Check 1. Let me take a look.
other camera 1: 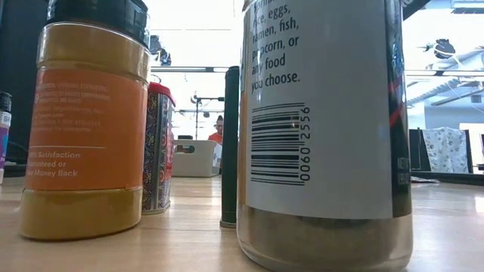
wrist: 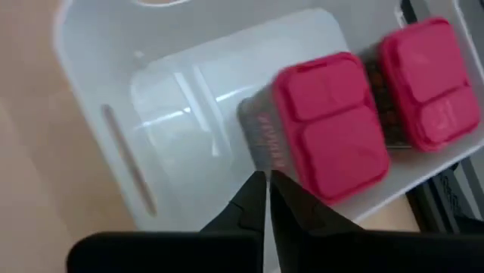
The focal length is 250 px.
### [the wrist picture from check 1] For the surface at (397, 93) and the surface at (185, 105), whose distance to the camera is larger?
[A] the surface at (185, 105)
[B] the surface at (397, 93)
A

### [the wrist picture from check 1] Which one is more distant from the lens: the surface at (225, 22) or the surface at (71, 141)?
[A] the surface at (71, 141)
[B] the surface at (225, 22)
B

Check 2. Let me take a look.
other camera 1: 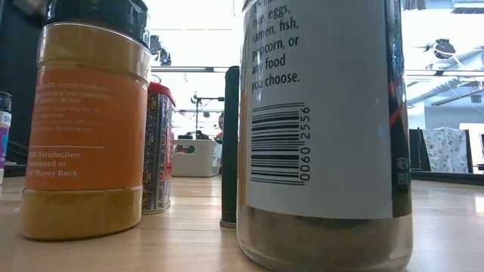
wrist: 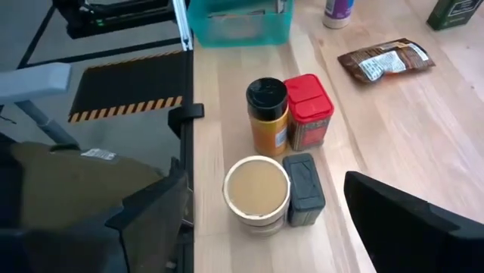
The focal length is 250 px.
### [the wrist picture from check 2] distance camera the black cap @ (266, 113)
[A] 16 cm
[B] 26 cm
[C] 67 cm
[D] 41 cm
B

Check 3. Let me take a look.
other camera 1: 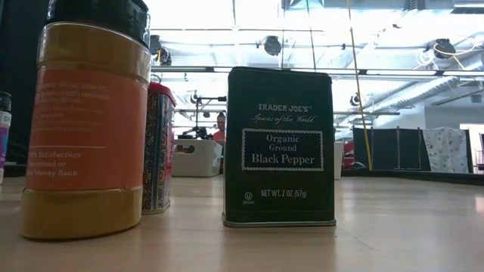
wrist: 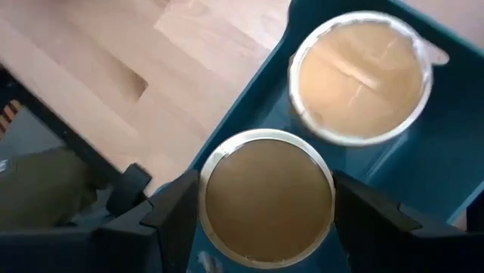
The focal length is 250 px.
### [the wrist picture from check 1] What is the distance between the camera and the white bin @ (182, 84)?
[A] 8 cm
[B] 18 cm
B

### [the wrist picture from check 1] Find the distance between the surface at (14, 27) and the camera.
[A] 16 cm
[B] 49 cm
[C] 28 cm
A

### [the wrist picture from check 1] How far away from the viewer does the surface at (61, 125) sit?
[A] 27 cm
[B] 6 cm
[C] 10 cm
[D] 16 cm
D

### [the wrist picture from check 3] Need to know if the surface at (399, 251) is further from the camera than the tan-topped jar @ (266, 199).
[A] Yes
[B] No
B

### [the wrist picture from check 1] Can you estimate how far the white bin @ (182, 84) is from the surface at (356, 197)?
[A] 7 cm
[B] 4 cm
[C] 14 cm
C

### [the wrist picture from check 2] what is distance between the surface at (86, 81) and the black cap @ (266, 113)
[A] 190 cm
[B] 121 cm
A

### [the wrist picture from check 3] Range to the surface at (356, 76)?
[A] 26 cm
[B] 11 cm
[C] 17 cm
B

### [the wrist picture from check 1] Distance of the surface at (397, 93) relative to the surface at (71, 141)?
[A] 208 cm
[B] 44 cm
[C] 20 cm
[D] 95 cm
C

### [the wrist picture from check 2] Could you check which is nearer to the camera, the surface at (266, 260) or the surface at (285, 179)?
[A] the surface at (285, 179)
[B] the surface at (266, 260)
A

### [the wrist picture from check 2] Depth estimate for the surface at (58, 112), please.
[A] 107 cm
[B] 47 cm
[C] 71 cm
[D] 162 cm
D

